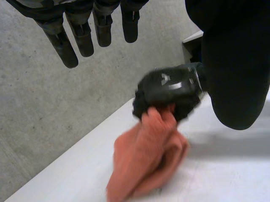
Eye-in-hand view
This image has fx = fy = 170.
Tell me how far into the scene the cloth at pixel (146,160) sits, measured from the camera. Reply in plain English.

Looking through the camera, the cloth at pixel (146,160) is about 270 mm away.

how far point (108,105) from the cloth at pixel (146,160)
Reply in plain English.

Point (108,105) and the cloth at pixel (146,160) sit about 634 mm from each other.

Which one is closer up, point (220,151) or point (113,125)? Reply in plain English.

In this photo, of point (220,151) and point (113,125), the one closer to the camera is point (220,151).

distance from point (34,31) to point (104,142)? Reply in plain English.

Measured point to point, point (34,31) and point (104,142) are 510 mm apart.

